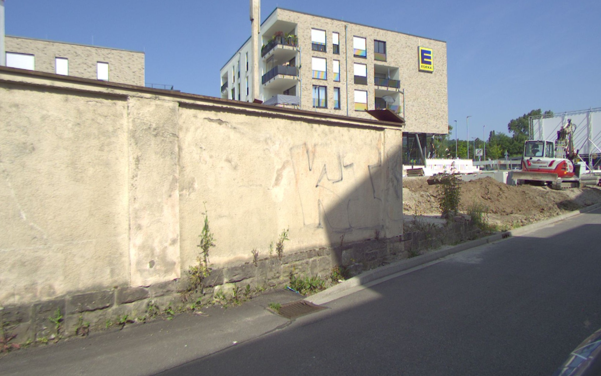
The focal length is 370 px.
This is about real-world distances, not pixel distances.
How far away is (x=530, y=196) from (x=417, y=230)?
11.3 meters

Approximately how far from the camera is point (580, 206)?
54.9 feet

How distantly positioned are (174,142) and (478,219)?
8703mm

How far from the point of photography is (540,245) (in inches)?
333

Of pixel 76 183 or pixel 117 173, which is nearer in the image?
pixel 76 183

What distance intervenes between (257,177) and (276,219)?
2.19 feet

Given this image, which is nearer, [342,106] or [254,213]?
[254,213]

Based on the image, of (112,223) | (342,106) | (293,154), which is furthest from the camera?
(342,106)

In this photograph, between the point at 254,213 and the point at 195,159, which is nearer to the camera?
the point at 195,159

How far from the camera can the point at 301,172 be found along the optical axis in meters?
5.56

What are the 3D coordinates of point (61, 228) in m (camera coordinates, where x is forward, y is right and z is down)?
(3.49, -2.31, 0.38)

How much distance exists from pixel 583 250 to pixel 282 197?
22.0ft

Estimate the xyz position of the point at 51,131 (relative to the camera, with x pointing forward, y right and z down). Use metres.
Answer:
(3.42, -2.40, -0.52)

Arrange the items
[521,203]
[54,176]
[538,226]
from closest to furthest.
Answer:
[54,176] < [538,226] < [521,203]

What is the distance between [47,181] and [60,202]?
23 cm

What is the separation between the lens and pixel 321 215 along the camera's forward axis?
19.1 ft

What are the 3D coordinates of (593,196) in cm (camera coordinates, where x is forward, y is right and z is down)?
(1876, 1461, 38)

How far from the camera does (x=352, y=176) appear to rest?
6.32 metres

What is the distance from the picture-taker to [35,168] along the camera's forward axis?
3.35m

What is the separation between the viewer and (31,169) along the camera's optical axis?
3.33 m

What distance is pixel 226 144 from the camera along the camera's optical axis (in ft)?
15.3

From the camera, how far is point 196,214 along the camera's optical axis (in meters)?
4.42

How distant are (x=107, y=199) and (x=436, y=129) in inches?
1941
